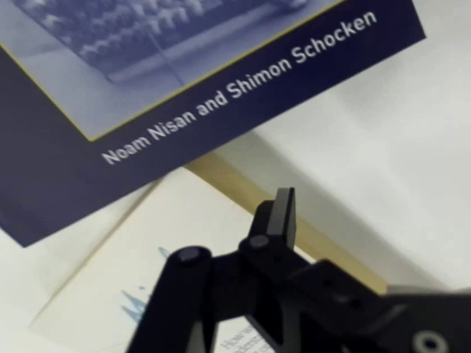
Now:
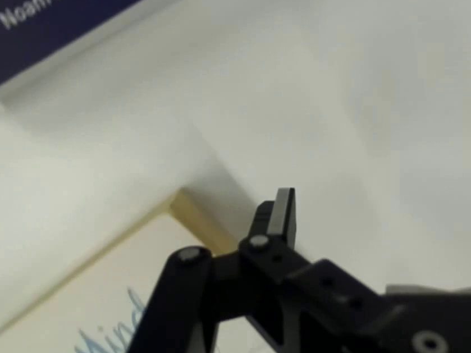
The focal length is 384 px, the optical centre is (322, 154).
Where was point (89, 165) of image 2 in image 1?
hidden
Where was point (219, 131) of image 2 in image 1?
hidden
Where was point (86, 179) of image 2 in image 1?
hidden
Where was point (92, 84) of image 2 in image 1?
hidden
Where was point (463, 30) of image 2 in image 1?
out of view
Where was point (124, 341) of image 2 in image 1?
hidden
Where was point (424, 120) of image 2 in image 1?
[450, 28]
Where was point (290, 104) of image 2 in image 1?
hidden
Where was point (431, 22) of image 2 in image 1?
out of view
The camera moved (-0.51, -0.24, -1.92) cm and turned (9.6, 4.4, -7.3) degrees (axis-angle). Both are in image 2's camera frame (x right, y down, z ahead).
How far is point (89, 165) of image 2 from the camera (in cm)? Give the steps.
Same point in image 1: hidden, so can't triangulate
Depth by eye ≈ 20.2 cm
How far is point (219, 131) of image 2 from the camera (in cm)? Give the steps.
Same point in image 1: hidden, so can't triangulate
Depth by eye ≈ 20.1 cm
